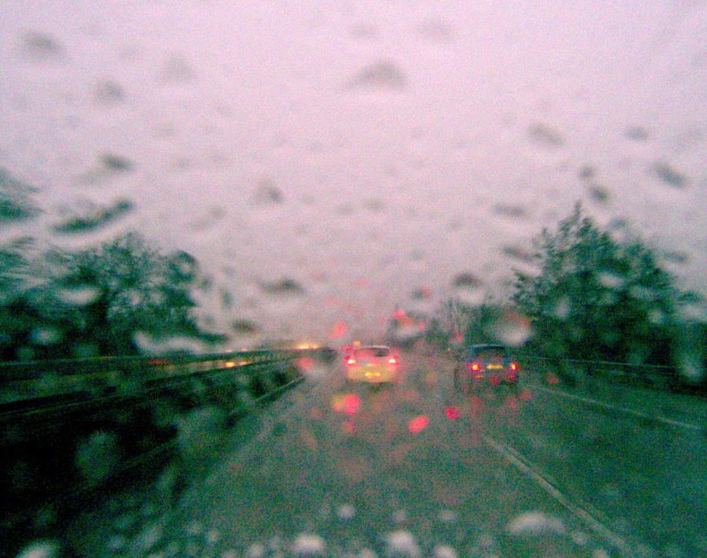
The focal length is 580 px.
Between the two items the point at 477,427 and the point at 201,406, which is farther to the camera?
the point at 477,427

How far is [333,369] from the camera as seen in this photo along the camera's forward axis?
1798 centimetres

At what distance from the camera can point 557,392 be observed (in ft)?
55.2

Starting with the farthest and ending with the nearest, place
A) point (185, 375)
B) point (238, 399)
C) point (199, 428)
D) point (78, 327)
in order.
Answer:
point (78, 327) > point (238, 399) > point (185, 375) > point (199, 428)

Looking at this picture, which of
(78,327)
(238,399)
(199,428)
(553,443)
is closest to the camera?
(553,443)

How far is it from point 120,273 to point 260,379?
28.7 m

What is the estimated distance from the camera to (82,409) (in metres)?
7.27

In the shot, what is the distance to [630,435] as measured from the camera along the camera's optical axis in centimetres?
894

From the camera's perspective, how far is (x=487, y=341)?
1730cm

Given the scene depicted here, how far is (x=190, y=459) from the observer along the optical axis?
7.64 m

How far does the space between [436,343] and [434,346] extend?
0.49ft

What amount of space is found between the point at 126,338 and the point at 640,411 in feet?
164

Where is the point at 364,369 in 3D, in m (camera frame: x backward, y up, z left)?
(-18.08, -2.82, -0.32)

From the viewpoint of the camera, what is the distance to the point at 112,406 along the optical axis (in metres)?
8.27

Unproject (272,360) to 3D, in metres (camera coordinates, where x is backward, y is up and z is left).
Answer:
(-24.43, -3.41, 3.43)

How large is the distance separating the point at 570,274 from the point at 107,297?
34223 mm

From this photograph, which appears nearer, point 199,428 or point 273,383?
point 199,428

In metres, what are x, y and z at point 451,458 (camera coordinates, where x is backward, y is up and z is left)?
(-7.18, -2.25, -1.24)

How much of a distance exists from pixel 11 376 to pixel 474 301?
44.3 feet

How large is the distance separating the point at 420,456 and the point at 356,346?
10.9 m

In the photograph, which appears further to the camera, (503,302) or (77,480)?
(503,302)

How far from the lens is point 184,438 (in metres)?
8.78

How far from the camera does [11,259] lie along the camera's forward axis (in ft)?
95.5
